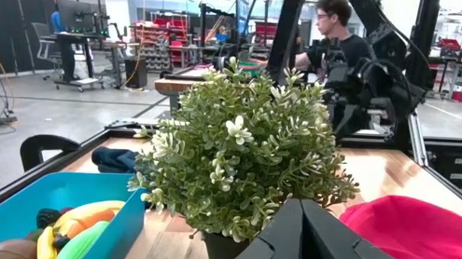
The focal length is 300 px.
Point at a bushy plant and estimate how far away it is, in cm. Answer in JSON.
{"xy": [243, 156], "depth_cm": 22.4}
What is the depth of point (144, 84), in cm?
491.9
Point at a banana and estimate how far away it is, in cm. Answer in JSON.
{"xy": [91, 209], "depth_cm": 36.7}
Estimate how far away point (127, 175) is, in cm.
40.4
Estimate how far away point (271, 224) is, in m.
0.083
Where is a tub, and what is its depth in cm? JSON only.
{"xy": [33, 194], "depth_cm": 36.1}
